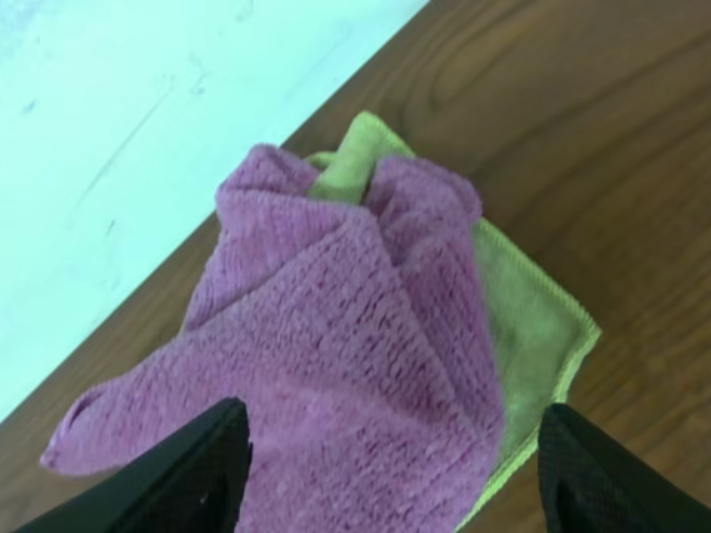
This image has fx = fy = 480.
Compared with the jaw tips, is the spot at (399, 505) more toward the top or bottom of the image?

The spot at (399, 505) is closer to the bottom edge than the jaw tips.

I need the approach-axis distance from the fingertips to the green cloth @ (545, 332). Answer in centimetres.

8.0 cm forward.

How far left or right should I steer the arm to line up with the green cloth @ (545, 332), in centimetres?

5.7 cm to the right, approximately.

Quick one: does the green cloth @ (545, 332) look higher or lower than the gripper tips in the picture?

The green cloth @ (545, 332) is higher in the picture.

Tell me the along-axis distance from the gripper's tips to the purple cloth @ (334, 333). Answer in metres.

0.061 m from the fingertips.

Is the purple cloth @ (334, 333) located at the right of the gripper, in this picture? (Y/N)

N.

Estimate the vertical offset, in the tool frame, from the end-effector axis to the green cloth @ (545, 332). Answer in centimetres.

Move the gripper 2.6 cm down.

